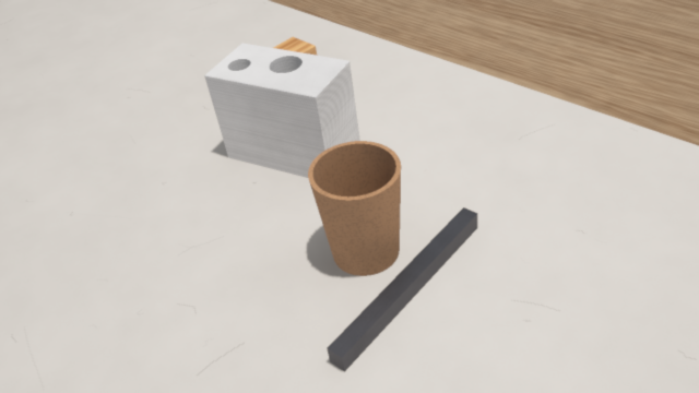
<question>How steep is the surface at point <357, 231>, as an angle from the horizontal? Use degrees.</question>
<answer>~85°.</answer>
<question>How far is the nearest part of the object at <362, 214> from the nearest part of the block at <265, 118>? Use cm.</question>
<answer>~4.4 cm.</answer>
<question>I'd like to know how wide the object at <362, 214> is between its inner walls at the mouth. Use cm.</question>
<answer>~4.5 cm.</answer>
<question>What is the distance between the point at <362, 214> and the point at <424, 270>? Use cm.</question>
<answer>~5.0 cm.</answer>
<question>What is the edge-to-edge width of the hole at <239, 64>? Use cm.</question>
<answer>~1.6 cm.</answer>
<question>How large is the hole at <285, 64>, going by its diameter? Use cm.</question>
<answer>~2.2 cm.</answer>
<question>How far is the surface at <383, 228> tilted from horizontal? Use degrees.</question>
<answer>~85°.</answer>
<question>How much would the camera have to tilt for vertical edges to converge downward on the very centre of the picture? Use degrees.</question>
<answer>~49°.</answer>
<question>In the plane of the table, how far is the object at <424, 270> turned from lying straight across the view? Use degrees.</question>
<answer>~50°.</answer>
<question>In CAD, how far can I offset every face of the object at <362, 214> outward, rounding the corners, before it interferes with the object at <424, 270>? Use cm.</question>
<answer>~1.3 cm.</answer>
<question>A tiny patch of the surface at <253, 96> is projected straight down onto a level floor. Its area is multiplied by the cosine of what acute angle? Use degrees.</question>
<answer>~90°.</answer>
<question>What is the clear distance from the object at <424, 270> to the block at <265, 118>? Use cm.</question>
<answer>~9.3 cm.</answer>
